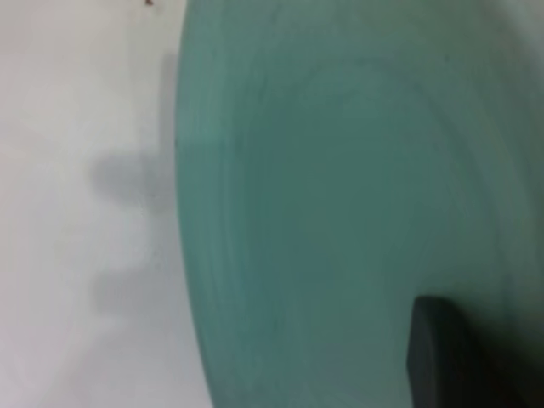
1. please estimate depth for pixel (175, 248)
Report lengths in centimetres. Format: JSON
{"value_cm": 32.9}
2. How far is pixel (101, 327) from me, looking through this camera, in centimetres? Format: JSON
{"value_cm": 31.8}
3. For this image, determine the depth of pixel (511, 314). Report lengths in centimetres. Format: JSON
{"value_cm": 11.8}
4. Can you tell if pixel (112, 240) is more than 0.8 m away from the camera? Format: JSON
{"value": false}
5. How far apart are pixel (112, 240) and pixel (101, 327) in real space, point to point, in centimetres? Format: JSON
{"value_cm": 5.4}
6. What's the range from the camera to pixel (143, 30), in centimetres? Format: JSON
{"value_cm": 31.2}
